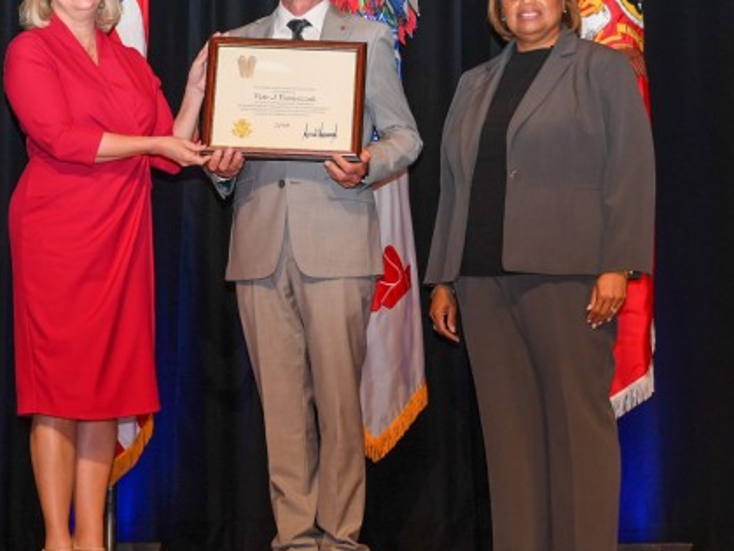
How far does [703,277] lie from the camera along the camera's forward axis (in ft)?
13.1

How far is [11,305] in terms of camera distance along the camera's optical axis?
387 centimetres

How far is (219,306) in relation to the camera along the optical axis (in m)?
3.95

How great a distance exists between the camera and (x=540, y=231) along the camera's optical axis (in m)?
3.16

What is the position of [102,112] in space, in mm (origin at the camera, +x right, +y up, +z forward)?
(-696, 427, 3182)

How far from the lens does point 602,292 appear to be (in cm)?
314

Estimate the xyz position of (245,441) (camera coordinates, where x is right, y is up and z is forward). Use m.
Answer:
(-0.39, -0.53, 3.88)

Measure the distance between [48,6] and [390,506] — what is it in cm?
186

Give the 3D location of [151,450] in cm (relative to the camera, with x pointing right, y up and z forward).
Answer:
(-69, -56, 391)

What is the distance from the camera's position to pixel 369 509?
3928 millimetres

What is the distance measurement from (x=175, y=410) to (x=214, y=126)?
1.18 m

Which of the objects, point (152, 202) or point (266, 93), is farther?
point (152, 202)

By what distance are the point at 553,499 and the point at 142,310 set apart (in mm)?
1189

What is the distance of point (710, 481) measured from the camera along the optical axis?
13.1 ft

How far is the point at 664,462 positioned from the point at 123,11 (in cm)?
221

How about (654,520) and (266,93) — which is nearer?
(266,93)

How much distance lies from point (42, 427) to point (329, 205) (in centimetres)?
94

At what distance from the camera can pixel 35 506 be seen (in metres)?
3.86

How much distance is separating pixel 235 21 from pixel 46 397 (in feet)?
4.75

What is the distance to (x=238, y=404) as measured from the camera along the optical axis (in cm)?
392

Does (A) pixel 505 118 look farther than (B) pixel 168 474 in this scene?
No
